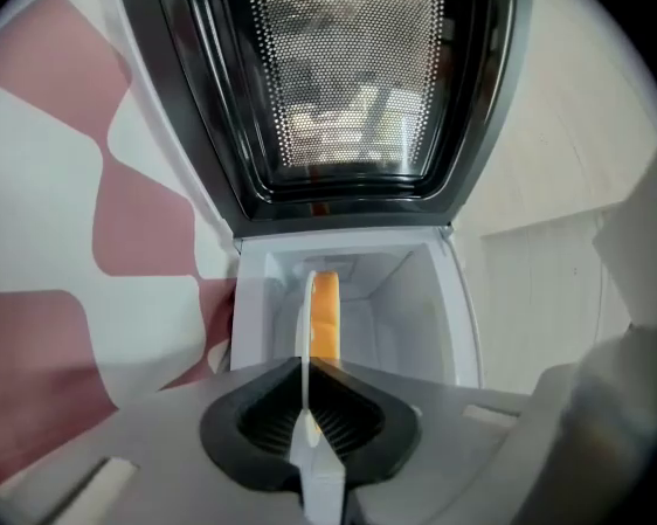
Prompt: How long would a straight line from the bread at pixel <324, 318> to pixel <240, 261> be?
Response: Looks like 0.109 m.

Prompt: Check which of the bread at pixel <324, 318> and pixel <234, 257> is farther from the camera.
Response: Farther: pixel <234, 257>

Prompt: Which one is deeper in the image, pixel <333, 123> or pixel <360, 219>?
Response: Pixel <360, 219> lies farther out.

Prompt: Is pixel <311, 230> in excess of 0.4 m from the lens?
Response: No.

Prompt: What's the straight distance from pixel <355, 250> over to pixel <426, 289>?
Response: They're about 0.093 m apart.

